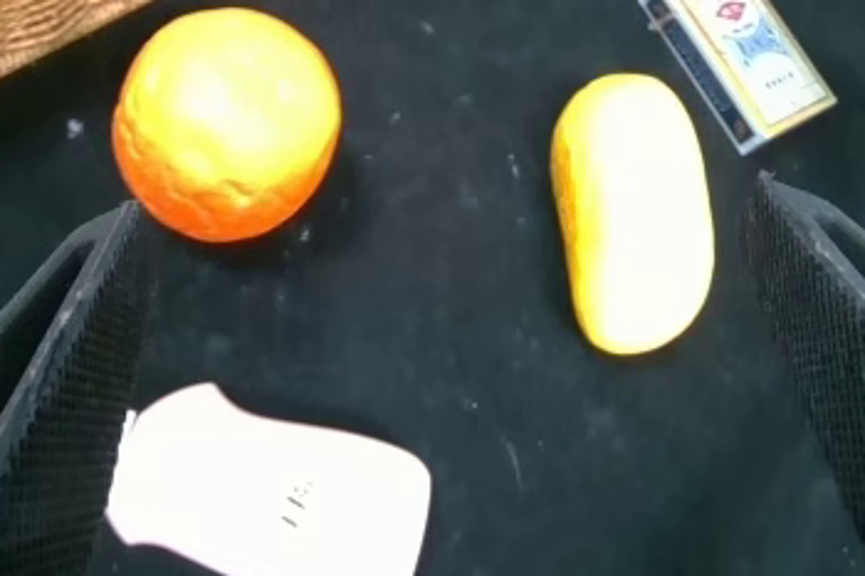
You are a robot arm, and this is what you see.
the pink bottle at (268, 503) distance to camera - 235 mm.
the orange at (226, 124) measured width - 67 mm.
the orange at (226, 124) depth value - 235 mm.
